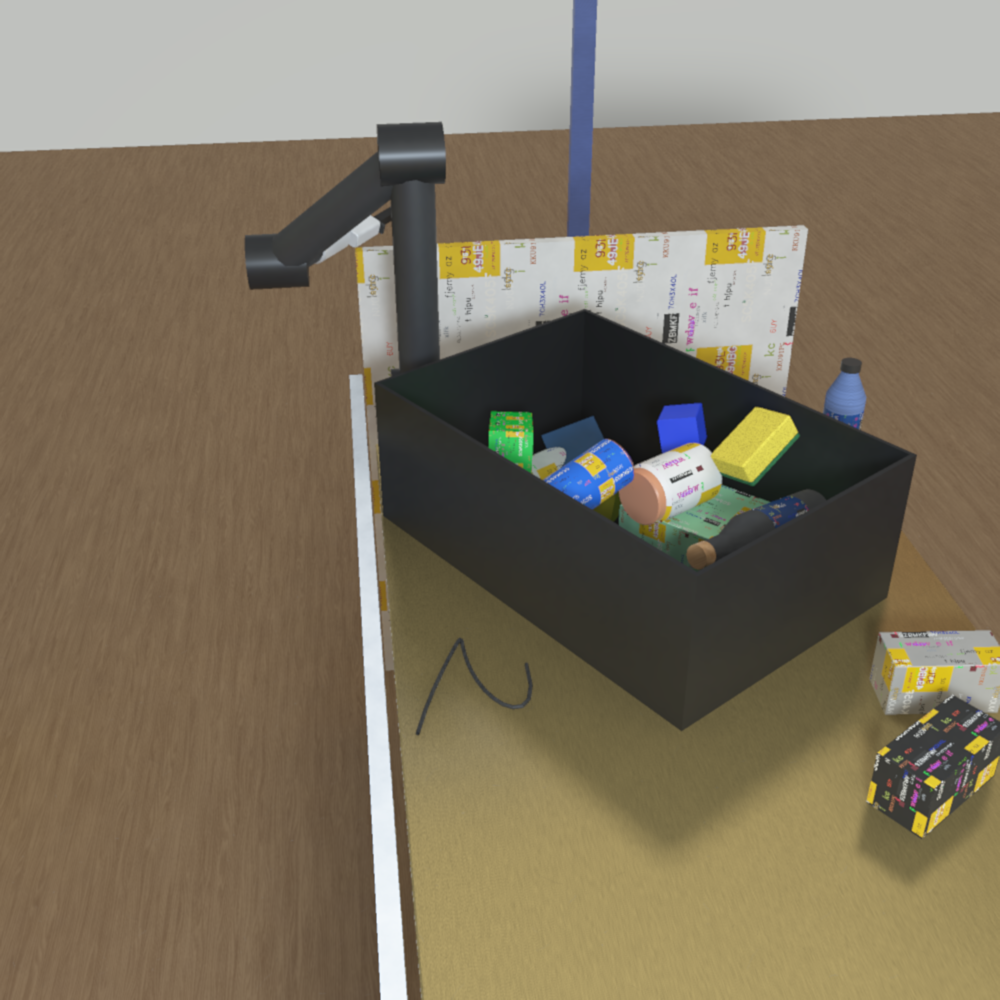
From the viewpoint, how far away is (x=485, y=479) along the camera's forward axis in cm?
151.8

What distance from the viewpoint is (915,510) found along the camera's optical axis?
292.9 cm

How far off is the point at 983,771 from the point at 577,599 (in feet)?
1.602

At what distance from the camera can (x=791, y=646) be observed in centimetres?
147.1

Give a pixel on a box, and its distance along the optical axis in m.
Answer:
(512,437), 1.629 m

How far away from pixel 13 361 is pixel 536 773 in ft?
9.515

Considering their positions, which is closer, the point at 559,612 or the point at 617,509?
the point at 559,612

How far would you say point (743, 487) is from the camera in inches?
67.93

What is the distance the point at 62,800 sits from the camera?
6.993 ft

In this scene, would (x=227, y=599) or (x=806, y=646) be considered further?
(x=227, y=599)

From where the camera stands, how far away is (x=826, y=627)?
4.963ft

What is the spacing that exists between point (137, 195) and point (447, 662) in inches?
162.73

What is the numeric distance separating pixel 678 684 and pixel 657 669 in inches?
1.30

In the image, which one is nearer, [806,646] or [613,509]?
[806,646]

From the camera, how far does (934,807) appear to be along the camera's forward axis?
122.4 centimetres

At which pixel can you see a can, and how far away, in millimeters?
(595, 474), 1497 millimeters

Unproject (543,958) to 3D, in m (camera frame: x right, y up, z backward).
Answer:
(0.041, -0.430, -1.121)

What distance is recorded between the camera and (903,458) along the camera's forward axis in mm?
1470

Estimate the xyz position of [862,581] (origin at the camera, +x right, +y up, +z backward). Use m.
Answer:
(0.463, -0.104, -1.525)
